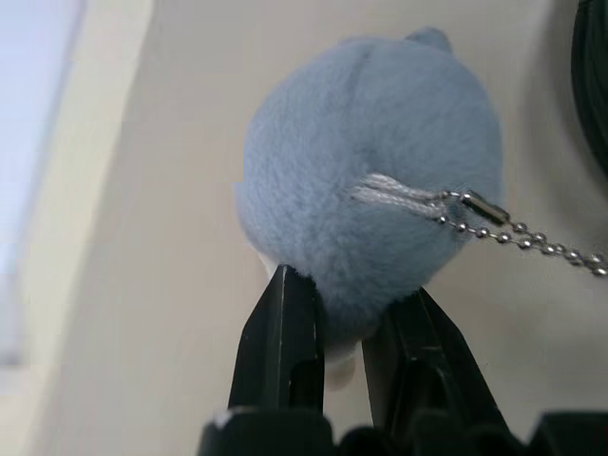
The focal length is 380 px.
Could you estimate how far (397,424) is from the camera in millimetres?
68

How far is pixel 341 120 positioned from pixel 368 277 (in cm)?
3.0

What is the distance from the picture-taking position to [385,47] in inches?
3.09

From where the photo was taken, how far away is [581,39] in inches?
5.01

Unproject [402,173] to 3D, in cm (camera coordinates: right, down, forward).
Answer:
(1.9, -1.1, 7.0)

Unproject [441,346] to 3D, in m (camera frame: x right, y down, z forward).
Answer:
(0.024, 0.020, 0.065)

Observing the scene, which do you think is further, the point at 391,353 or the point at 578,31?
the point at 578,31

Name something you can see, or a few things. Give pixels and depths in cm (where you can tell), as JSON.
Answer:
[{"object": "small blue plush charm", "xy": [370, 181], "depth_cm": 7.0}, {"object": "ball chain", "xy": [518, 237]}]

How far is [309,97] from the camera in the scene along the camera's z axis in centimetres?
7.6

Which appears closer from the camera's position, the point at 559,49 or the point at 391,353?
the point at 391,353

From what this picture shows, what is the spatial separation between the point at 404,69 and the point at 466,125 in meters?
0.02

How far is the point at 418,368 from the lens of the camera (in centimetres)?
6.3

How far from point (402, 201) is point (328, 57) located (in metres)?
0.04

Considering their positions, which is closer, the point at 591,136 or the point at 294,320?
the point at 294,320

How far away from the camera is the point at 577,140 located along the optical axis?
126mm

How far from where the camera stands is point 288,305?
66mm

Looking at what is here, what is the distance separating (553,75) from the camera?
134 mm
